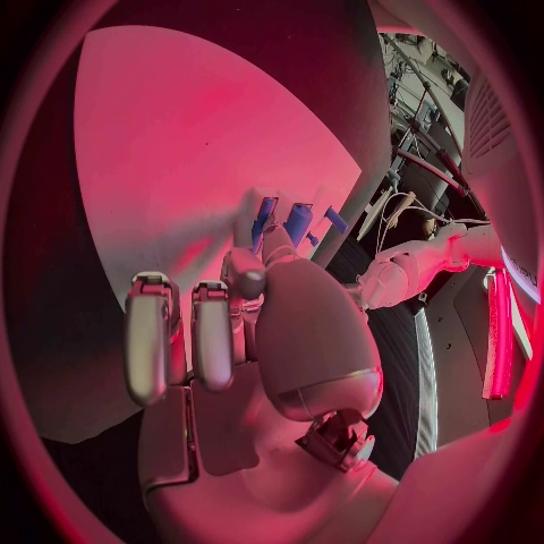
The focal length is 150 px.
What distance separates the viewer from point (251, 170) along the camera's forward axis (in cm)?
10.2

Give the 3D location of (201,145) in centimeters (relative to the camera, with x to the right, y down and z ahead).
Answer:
(-3.6, -5.5, 6.8)

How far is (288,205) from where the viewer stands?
0.133 meters

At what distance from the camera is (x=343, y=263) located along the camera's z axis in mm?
1733

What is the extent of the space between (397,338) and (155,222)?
7.084ft

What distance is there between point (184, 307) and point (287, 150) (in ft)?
0.506

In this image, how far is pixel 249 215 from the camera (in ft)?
0.415

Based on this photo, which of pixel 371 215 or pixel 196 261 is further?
pixel 371 215

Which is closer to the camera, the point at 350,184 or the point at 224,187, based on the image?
the point at 224,187

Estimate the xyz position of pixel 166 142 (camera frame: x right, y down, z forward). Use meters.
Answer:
(-0.049, -0.050, 0.054)

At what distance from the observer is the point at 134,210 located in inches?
2.39

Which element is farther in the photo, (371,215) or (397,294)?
(371,215)

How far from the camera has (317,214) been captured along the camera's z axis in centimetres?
23.6

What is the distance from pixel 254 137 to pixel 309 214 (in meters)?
0.084

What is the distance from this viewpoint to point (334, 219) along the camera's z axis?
0.232m

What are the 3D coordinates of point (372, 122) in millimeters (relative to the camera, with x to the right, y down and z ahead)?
(176, -201, 175)

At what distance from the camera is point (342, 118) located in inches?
5.05

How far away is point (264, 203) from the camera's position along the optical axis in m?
0.116

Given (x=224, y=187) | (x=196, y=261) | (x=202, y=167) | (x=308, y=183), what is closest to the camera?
(x=202, y=167)

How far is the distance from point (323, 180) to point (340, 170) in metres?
0.048

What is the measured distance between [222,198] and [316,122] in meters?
0.102

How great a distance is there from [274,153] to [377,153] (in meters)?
0.362

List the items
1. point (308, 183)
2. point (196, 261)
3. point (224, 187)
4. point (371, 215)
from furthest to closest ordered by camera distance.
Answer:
point (371, 215)
point (308, 183)
point (196, 261)
point (224, 187)
